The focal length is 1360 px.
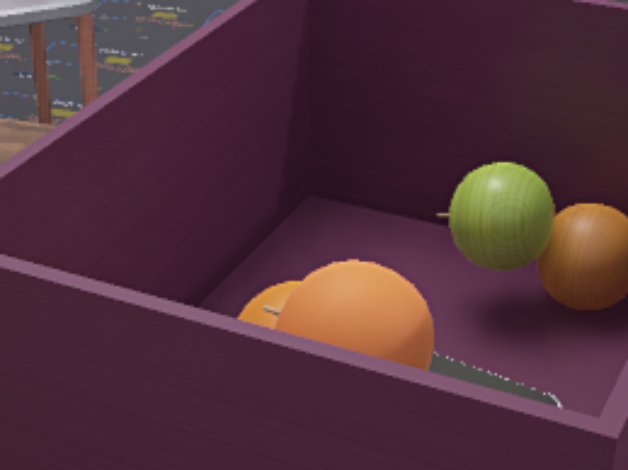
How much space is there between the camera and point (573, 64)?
0.82 metres

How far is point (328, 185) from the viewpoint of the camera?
93.2 cm

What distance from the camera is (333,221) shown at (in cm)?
91.1

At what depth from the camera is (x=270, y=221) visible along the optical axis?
2.925ft

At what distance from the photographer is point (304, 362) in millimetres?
489

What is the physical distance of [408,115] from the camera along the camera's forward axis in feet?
2.89

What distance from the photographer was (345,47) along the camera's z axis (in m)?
0.88

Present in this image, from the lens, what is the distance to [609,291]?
789 mm

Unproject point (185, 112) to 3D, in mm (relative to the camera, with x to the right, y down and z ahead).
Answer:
(-71, -68, 749)

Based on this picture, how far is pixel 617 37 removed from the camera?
0.80 meters
